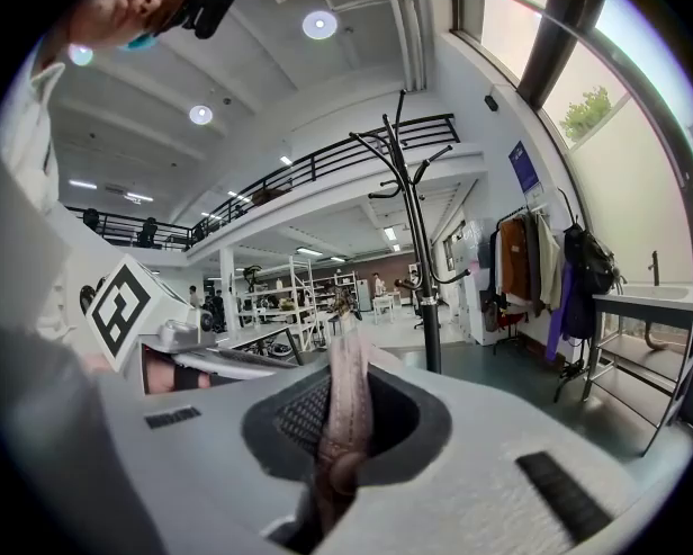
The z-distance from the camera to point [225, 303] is 11.8 ft.
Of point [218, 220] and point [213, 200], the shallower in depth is point [218, 220].
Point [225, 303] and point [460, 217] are 19.3 ft apart.
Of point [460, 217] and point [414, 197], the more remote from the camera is point [460, 217].
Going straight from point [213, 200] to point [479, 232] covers 29.5 ft.
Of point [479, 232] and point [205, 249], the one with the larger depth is point [205, 249].
